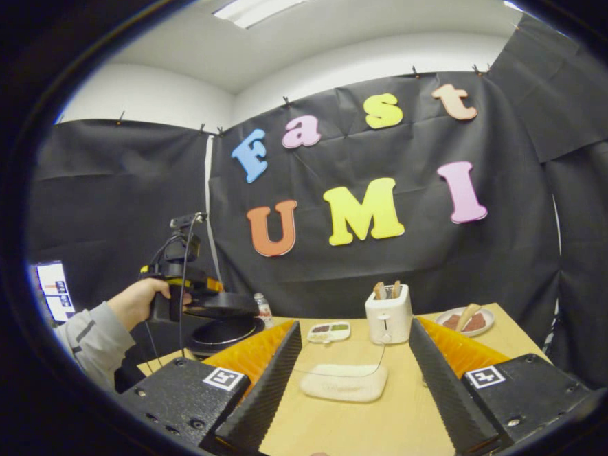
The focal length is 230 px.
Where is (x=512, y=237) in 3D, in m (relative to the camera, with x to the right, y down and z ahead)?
(0.879, 0.038, 0.639)

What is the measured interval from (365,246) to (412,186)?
15.05 inches

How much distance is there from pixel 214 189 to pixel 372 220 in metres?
1.03

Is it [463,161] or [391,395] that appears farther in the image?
[463,161]

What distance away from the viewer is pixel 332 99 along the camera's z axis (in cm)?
108.3

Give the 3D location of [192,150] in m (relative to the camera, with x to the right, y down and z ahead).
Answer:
(-0.812, -0.607, 1.323)

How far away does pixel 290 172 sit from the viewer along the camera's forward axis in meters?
1.18

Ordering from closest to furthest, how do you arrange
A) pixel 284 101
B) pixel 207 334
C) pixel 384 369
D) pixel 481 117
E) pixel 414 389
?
pixel 414 389, pixel 384 369, pixel 207 334, pixel 481 117, pixel 284 101

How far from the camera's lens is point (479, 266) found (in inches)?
27.94

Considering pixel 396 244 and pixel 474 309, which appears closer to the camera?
pixel 474 309

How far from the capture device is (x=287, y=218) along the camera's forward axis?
1157mm

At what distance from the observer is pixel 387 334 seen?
0.55 meters

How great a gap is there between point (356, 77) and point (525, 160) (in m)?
1.12

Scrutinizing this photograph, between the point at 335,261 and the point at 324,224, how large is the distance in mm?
213

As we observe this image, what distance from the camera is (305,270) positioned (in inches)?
42.64

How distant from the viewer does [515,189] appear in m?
0.63

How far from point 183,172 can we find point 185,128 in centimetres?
38.7

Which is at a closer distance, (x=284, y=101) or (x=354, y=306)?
(x=354, y=306)

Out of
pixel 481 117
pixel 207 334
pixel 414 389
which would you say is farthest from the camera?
pixel 481 117

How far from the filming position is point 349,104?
104.0cm

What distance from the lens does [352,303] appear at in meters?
0.96

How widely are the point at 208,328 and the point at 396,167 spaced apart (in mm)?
1043

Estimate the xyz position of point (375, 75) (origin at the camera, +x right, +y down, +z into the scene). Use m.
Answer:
(0.366, -1.081, 1.013)
